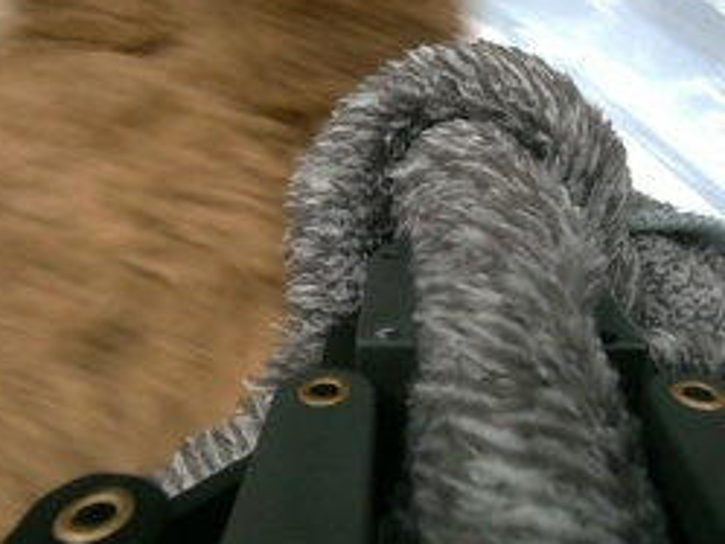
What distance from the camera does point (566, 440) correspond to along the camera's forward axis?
65mm

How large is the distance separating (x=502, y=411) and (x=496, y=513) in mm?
11

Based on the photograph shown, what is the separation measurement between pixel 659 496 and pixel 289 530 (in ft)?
0.126

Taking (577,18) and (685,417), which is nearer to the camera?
(685,417)

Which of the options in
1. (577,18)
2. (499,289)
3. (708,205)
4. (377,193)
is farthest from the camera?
(577,18)

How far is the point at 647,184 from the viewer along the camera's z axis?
22.6cm

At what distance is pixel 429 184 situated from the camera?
90 millimetres

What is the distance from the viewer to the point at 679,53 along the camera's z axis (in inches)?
10.20

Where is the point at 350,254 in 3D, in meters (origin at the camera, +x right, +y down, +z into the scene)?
(-0.002, -0.003, 0.103)

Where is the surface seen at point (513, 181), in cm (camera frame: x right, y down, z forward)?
(2.1, -1.3, 8.7)

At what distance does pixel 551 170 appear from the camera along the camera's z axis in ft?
0.305

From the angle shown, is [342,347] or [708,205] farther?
[708,205]

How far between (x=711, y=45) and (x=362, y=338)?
25.8 centimetres

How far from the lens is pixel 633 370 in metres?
0.077

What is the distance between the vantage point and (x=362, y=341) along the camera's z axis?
0.254 ft

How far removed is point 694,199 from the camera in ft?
0.717

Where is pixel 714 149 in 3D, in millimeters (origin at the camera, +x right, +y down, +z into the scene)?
(134, -46, 228)

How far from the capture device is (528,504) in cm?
6.1

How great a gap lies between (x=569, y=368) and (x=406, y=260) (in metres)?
0.030

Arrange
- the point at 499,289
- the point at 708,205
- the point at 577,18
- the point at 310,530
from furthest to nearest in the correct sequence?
the point at 577,18
the point at 708,205
the point at 499,289
the point at 310,530

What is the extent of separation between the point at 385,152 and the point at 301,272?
2.4cm

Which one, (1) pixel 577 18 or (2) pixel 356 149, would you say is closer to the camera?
(2) pixel 356 149

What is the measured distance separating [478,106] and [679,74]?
0.203 meters
